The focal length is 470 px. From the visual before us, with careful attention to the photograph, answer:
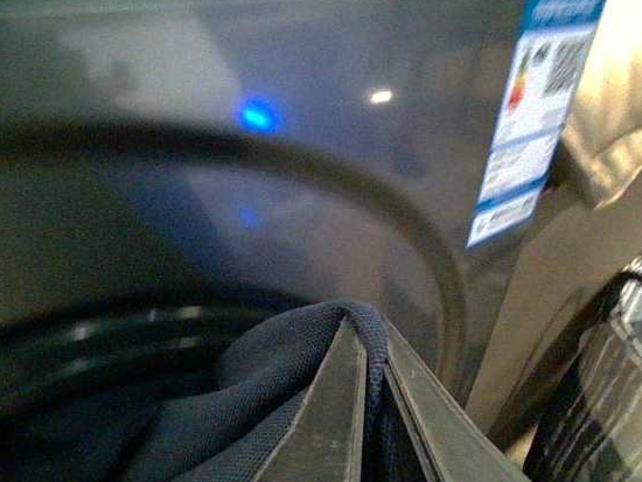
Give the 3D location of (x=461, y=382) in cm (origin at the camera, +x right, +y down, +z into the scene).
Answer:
(11.4, 11.4, 37.6)

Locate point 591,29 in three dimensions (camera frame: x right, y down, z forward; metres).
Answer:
(0.130, -0.102, 0.225)

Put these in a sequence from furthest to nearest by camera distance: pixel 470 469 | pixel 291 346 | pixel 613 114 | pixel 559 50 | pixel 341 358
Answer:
pixel 613 114 → pixel 559 50 → pixel 291 346 → pixel 341 358 → pixel 470 469

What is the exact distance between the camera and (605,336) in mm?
527

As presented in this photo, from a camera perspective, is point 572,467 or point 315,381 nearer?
point 315,381

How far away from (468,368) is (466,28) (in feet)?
0.87

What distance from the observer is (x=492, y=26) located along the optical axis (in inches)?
7.43

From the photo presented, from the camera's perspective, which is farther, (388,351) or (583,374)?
(583,374)

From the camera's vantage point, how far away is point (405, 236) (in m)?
0.23

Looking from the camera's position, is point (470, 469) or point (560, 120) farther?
point (560, 120)

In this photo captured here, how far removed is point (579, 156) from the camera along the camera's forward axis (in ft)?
1.04

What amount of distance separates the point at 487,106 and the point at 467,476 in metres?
0.19

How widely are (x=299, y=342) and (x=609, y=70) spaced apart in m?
0.36

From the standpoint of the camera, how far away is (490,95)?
21.0 cm

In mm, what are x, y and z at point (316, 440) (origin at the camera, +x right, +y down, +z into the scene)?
(-1, 28, 64)

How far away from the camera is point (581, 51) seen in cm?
23.0

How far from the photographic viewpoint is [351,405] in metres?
0.07

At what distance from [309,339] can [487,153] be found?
0.17 m

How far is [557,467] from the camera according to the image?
63.3 centimetres

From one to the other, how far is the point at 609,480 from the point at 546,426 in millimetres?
127

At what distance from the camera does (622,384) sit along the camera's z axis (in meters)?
0.50

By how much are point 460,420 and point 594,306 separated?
59.8 centimetres

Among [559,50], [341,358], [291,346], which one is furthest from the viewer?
[559,50]
